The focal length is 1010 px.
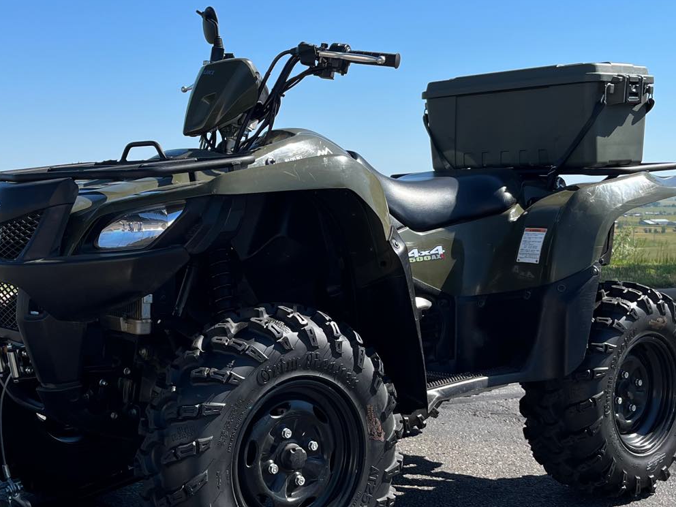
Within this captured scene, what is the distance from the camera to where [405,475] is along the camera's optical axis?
528cm

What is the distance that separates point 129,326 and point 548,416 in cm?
216

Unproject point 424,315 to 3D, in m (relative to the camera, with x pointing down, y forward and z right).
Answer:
(0.29, 4.67, 0.40)

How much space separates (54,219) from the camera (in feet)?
11.0

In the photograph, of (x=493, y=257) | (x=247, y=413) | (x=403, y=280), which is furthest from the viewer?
(x=493, y=257)

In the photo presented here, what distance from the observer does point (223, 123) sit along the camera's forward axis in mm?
3956

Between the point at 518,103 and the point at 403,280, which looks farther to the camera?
the point at 518,103

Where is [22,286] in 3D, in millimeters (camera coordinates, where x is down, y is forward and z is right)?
(111, 3343, -1060)

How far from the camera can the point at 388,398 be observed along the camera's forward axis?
3.77m

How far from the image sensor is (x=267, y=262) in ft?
13.3

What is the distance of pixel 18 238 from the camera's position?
3508 millimetres

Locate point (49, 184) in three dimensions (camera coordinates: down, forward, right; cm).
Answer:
(-24, 341, -98)

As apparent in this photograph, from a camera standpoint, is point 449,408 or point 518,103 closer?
point 518,103

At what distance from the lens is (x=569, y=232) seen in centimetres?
473

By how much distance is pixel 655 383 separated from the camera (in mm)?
5207

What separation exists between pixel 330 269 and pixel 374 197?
1.33 ft

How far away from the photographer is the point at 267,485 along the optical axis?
11.6 feet

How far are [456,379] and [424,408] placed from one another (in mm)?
324

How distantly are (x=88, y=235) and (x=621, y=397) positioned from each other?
9.37 ft

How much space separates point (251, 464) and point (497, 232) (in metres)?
1.86

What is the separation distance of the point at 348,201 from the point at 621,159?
1.92m

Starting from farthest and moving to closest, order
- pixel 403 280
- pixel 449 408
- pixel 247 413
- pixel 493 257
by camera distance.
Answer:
pixel 449 408 → pixel 493 257 → pixel 403 280 → pixel 247 413
